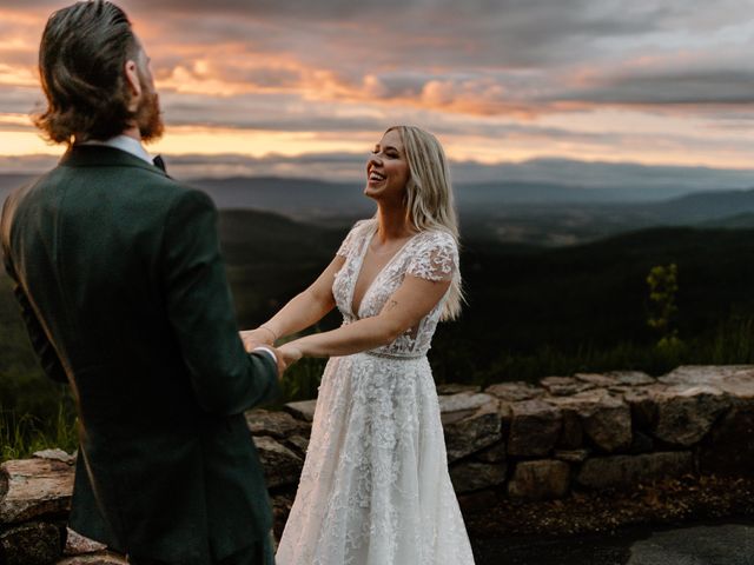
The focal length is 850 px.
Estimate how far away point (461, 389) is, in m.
5.469
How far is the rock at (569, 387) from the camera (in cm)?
558.2
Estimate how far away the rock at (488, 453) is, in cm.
502.3
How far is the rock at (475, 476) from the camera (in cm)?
500.2
